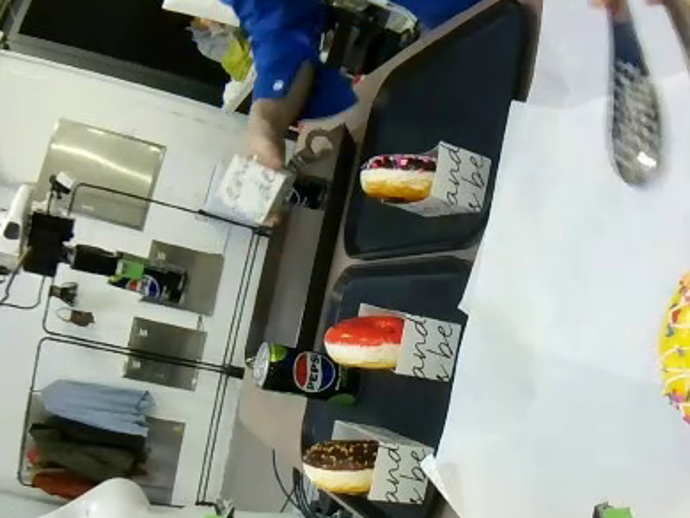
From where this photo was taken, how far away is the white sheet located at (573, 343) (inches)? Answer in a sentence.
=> It's roughly 15.4 in from the lens.
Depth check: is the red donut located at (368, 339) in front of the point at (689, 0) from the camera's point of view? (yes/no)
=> No.
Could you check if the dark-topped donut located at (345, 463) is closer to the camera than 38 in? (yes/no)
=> Yes.
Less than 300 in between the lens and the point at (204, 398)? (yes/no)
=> Yes.
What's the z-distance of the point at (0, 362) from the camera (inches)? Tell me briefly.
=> 157.6 in or so.
